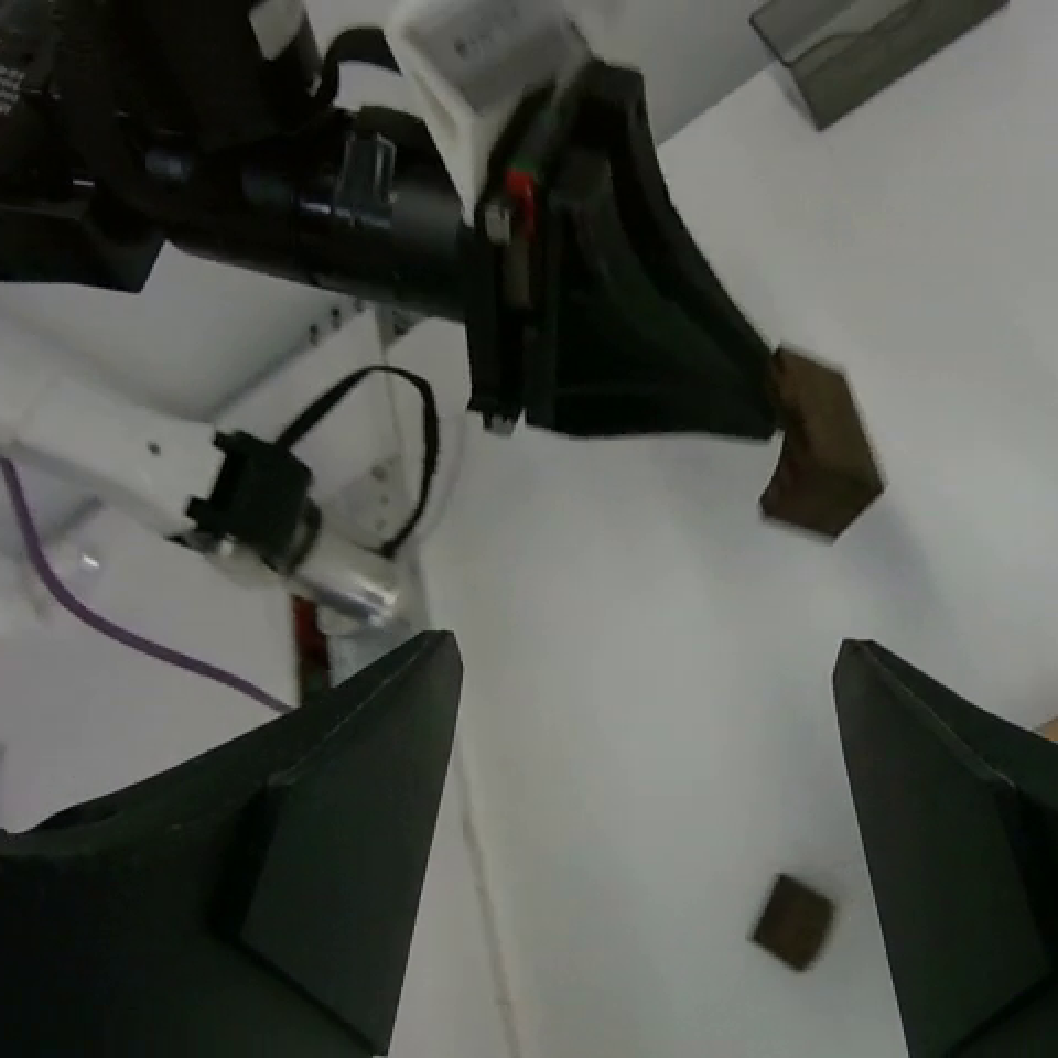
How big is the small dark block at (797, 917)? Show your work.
Physical size ≈ 3.4 cm
Opposite edges: (778, 956), (812, 889)
Apparent size = √((812 - 778)² + (956 - 889)²) = 75 px
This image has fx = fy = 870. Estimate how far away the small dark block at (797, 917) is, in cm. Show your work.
Depth = focal length · physical size / apparent size = 870 · 3.4 / 75 = 39.4 cm
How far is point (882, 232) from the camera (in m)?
0.571
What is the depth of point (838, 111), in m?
0.631
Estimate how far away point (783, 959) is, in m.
0.397
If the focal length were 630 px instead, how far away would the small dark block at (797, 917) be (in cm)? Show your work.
Depth = focal length · physical size / apparent size = 630 · 3.4 / 75 = 28.6 cm
